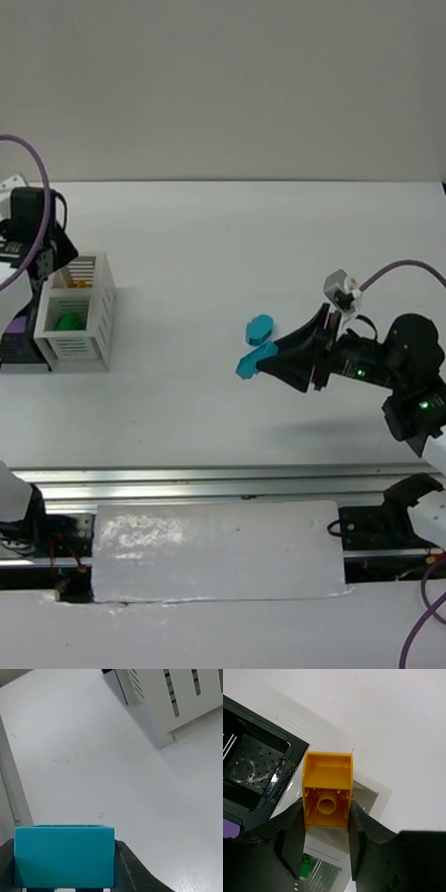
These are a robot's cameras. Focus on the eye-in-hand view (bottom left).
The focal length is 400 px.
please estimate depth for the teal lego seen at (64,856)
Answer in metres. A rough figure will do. about 0.12 metres
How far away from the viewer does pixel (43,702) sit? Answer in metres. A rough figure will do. about 0.67 metres
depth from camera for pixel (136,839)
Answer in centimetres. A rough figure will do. about 44 centimetres
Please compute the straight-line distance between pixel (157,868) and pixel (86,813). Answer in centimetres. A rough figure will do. about 12 centimetres
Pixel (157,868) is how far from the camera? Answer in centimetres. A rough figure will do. about 41 centimetres
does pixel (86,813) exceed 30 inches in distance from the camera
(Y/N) N
